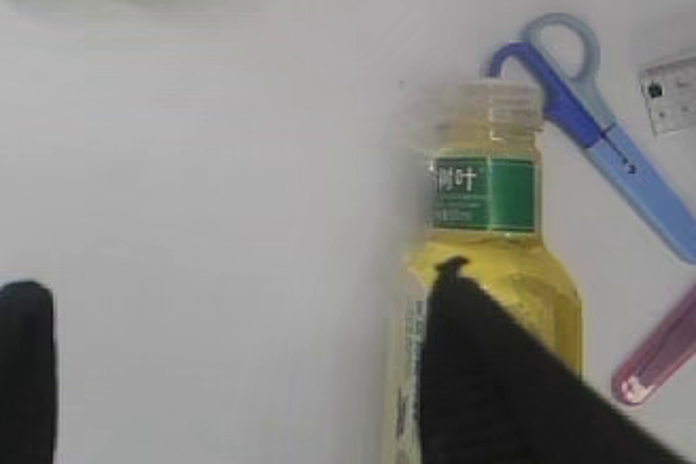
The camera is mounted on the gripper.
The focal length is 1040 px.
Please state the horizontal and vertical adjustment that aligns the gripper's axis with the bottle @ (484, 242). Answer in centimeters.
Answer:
right by 9.5 and down by 12.5
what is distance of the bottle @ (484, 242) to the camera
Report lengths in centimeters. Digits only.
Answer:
39.2
